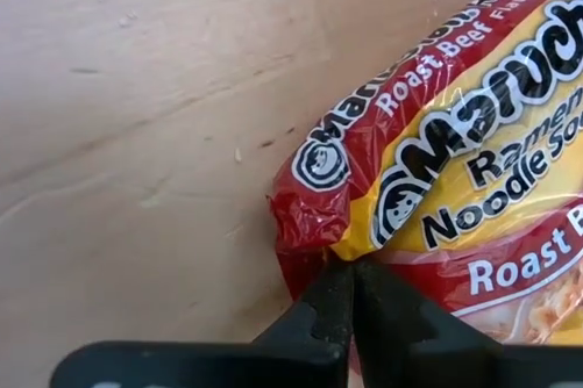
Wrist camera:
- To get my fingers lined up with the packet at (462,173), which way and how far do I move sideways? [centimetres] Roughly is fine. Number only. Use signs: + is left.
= -3
